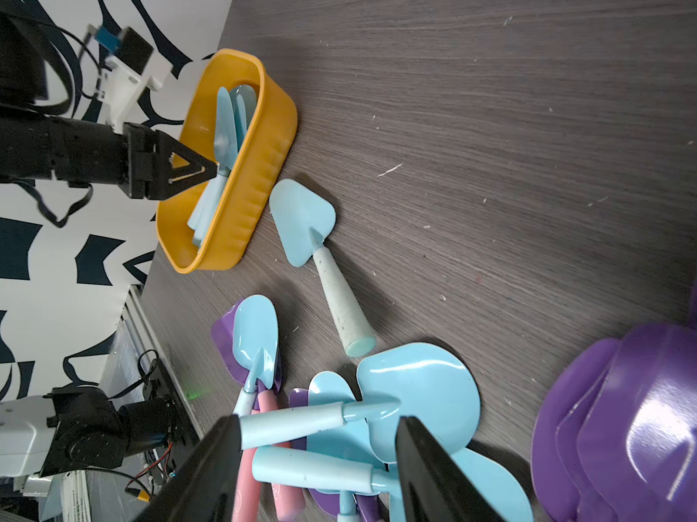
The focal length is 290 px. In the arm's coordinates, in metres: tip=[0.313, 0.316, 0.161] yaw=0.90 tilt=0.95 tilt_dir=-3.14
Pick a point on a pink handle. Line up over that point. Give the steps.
Pink handle: pixel (290, 503)
Where the gripper would land: (324, 430)
Offset right in the picture ≈ -0.138 m
Offset up in the picture ≈ -0.102 m
Picture right, in the arm's axes = (cos(yaw), sin(yaw)) = (cos(0.90), sin(0.90)) = (0.622, 0.783)
Picture up, in the arm's axes = (-sin(yaw), cos(yaw)) = (-0.783, 0.622)
Move = offset right * picture right + offset up * picture up = -0.138 * (0.622, 0.783) + (-0.102) * (-0.783, 0.622) = (-0.006, -0.171) m
Goal = tip + move = (0.313, 0.316) + (-0.006, -0.171) = (0.307, 0.145) m
Distance to move = sqrt((-0.006)^2 + (-0.171)^2) = 0.171 m
Lined up to begin with (within 0.02 m)? 0.171 >= 0.02, so no
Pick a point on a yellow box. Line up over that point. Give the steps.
Yellow box: pixel (235, 209)
Where the gripper would land: (324, 430)
Offset right in the picture ≈ -0.209 m
Offset up in the picture ≈ 0.155 m
Picture right, in the arm's axes = (cos(yaw), sin(yaw)) = (cos(0.90), sin(0.90)) = (0.622, 0.783)
Picture up, in the arm's axes = (-sin(yaw), cos(yaw)) = (-0.783, 0.622)
Move = offset right * picture right + offset up * picture up = -0.209 * (0.622, 0.783) + 0.155 * (-0.783, 0.622) = (-0.251, -0.067) m
Goal = tip + move = (0.313, 0.316) + (-0.251, -0.067) = (0.062, 0.249) m
Distance to move = sqrt((-0.251)^2 + (-0.067)^2) = 0.260 m
Lined up to begin with (within 0.02 m)? 0.260 >= 0.02, so no
